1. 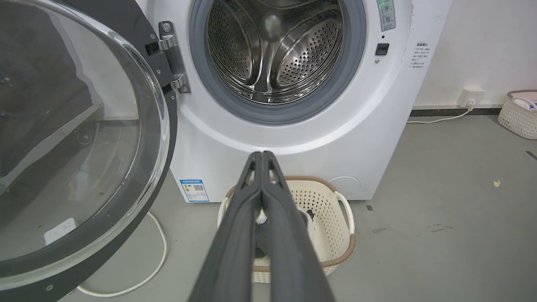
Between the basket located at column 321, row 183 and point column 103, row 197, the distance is 47.9 cm.
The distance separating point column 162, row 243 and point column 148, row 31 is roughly 56.2 cm.
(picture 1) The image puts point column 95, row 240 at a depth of 24.2 cm.
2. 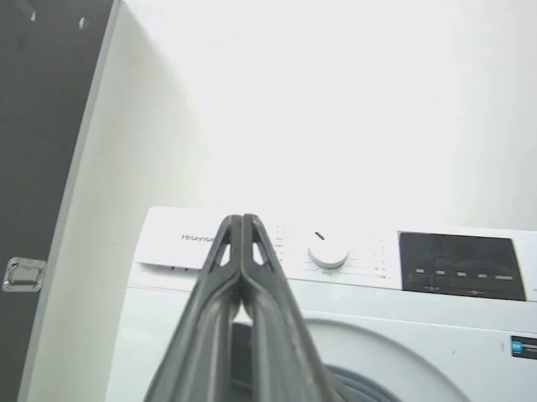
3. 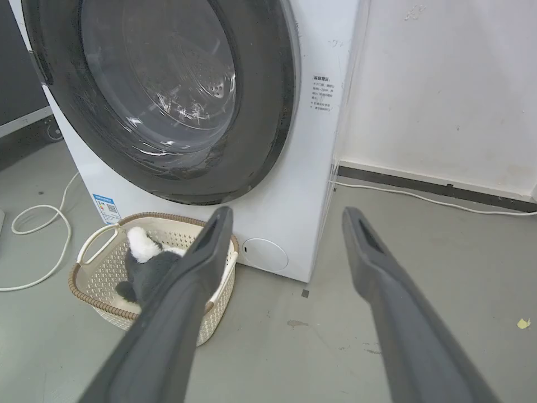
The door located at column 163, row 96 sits 52.4 cm from the camera.
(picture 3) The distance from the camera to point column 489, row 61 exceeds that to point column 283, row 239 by 10.9 cm.
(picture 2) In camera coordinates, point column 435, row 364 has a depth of 39.2 cm.
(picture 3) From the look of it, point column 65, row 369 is 53.5 cm from the camera.
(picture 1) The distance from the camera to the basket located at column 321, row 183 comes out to 56.3 cm.
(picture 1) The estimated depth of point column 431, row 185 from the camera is 71.6 cm.
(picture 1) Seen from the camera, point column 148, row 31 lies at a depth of 32.8 cm.
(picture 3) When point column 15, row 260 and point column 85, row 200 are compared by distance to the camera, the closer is point column 15, row 260.
